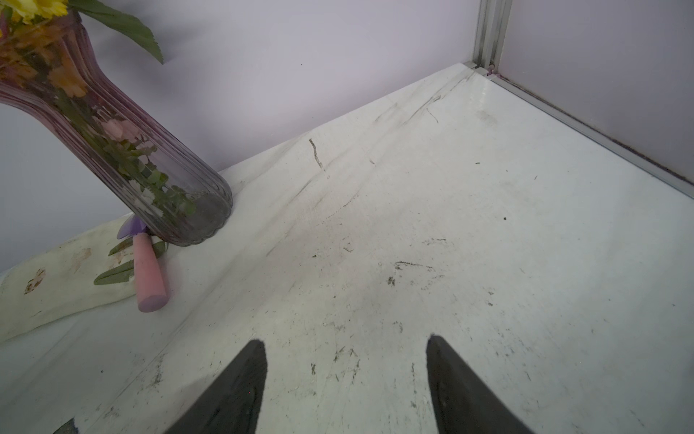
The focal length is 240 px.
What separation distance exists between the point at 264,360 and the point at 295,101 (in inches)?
14.15

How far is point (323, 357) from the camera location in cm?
20.5

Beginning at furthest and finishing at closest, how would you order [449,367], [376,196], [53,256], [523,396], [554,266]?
1. [53,256]
2. [376,196]
3. [554,266]
4. [523,396]
5. [449,367]

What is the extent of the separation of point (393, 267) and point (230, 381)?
0.183 metres

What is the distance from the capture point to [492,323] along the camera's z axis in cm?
18.9

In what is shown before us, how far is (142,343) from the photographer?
0.837 feet

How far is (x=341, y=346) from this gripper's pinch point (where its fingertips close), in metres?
0.126

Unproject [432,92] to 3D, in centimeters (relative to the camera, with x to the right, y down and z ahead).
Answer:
(13.8, -17.0, 37.7)

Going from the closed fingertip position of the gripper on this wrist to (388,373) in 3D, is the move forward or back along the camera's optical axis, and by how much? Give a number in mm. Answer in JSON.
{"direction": "forward", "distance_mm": 94}

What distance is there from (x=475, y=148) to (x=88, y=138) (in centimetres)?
39.1

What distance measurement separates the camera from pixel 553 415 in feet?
0.506

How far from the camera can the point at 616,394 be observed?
0.500ft

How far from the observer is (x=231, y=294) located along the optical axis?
262 mm

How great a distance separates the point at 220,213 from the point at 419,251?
0.245m

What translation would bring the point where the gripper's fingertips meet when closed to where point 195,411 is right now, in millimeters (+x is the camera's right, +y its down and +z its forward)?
(-36, -3, -32)

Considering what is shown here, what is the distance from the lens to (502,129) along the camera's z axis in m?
0.299

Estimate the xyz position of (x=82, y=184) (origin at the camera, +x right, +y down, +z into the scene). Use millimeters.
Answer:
(-386, -35, 360)

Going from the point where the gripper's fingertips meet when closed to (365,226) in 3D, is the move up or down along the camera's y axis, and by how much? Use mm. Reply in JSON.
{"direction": "up", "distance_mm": 33}

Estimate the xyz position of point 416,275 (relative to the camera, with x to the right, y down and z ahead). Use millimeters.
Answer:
(68, 56, 225)

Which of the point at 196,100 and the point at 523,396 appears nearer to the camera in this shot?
the point at 523,396

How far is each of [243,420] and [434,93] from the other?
41.1cm

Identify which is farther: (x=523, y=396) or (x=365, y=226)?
(x=365, y=226)

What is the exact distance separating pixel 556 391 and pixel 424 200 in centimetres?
17.1

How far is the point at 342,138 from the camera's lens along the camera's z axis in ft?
1.203

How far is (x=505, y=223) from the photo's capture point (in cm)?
23.2

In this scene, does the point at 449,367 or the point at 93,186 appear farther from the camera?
the point at 93,186

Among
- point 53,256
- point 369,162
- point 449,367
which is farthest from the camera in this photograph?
point 53,256
